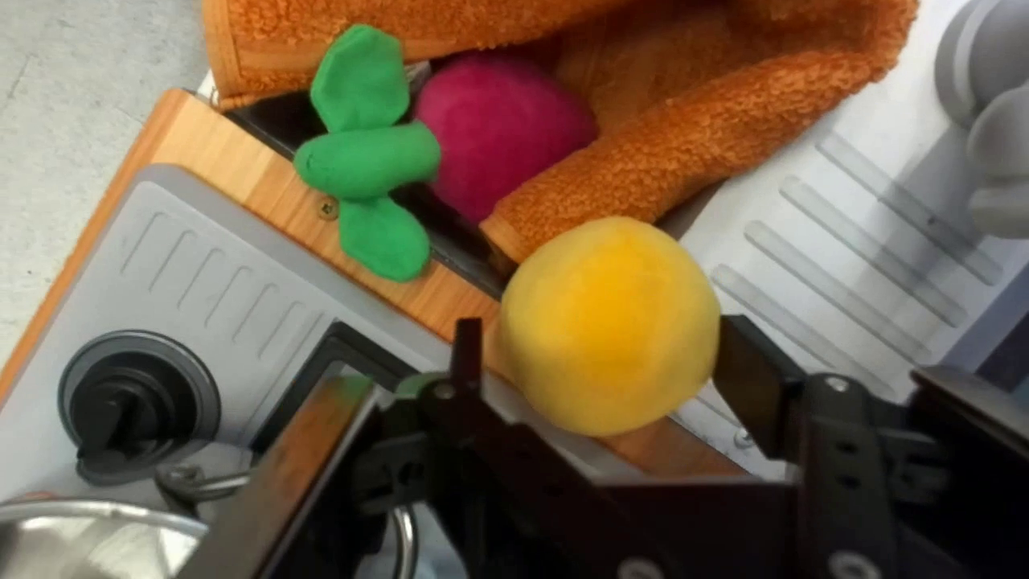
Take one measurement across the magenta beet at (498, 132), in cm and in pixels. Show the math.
Actual size ≈ 4.6 cm
Edges: (448, 62), (531, 177)
Size in pixels = sqrt((531 - 448)^2 + (177 - 62)^2) = 142 px
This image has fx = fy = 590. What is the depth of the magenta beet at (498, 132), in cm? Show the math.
Distance = focal length * actual size / size in pixels = 590 * 4.6 / 142 = 19.1 cm
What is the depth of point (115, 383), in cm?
18.0
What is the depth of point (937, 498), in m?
0.116
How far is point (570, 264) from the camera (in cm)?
15.5
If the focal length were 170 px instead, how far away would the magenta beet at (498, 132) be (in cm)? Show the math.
Distance = focal length * actual size / size in pixels = 170 * 4.6 / 142 = 5.5 cm
